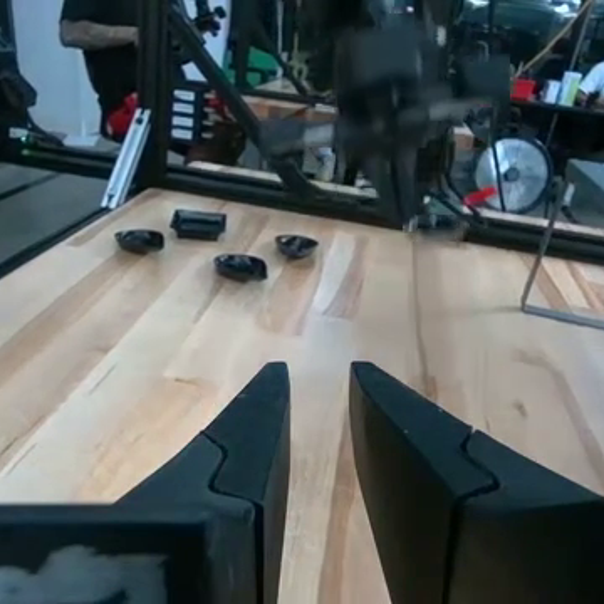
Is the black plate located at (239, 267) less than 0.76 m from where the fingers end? Yes.
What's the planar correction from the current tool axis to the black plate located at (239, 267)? 0.051 m to the left; 0.103 m down.
